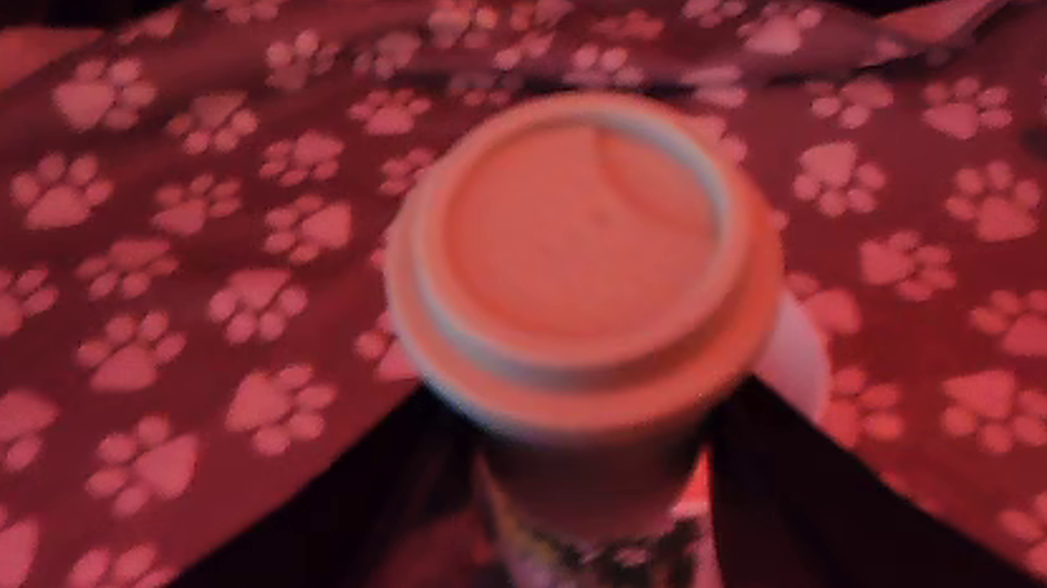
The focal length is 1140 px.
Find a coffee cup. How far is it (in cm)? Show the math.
Position in the image: (584, 256)
Endpoints: (392, 309), (710, 408)
Apparent span = sqrt((710 - 392)**2 + (408 - 309)**2) = 333 px
Physical span ~ 2.8 cm
Distance from the camera = focal length * physical span / apparent span = 1140 * 2.8 / 333 = 9.6 cm
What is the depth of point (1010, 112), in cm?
43.1
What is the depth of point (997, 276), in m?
0.39
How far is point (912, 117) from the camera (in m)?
0.43
